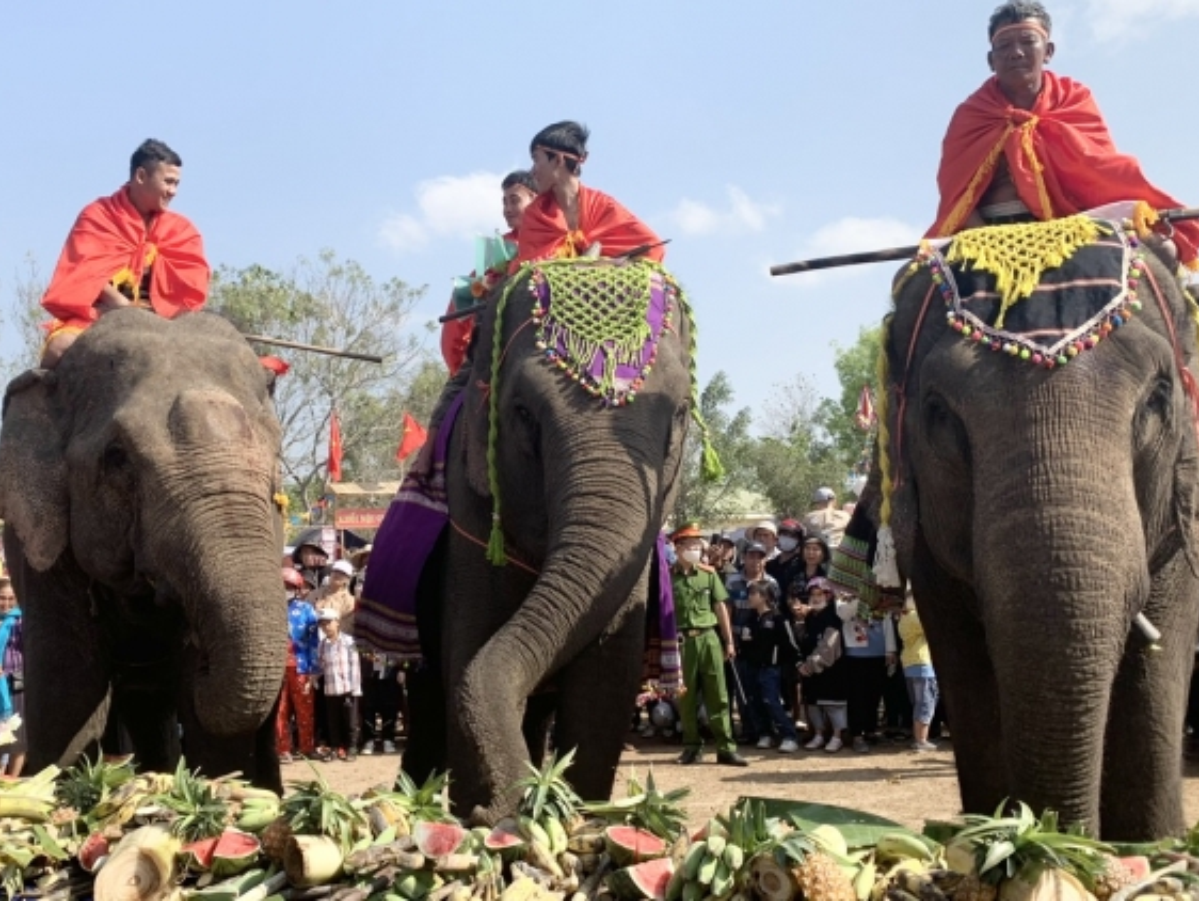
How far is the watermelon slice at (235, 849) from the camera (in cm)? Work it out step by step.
Edges: (211, 851), (260, 851)
True span ≈ 12.0 cm
Apparent span = 260 − 211 = 49 px
Focal length ≈ 1430 px
Distance from the camera = focal length × true span ÷ apparent span = 1430 × 12.0 ÷ 49 = 350.2 cm
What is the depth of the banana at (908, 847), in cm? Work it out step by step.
Edges: (875, 845), (934, 850)
True span ≈ 12.8 cm
Apparent span = √((934 − 875)² + (850 − 845)²) = 59 px
Distance from the camera = focal length × true span ÷ apparent span = 1430 × 12.8 ÷ 59 = 310.2 cm
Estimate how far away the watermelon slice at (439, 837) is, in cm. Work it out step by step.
Edges: (412, 835), (465, 835)
True span ≈ 12.2 cm
Apparent span = 465 − 412 = 53 px
Distance from the camera = focal length × true span ÷ apparent span = 1430 × 12.2 ÷ 53 = 329.2 cm
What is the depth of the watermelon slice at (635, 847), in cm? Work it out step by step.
Edges: (605, 845), (667, 845)
True span ≈ 14.1 cm
Apparent span = 667 − 605 = 62 px
Distance from the camera = focal length × true span ÷ apparent span = 1430 × 14.1 ÷ 62 = 325.2 cm
